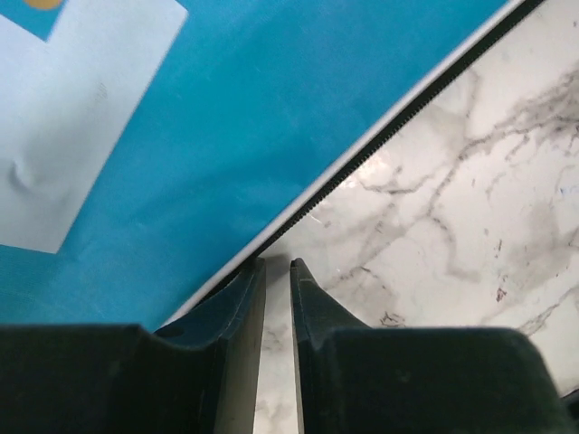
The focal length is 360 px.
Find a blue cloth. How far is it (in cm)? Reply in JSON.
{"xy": [266, 88], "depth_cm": 12.9}
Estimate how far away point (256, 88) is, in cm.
12.8
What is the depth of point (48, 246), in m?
0.129
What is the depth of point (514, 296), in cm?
20.1
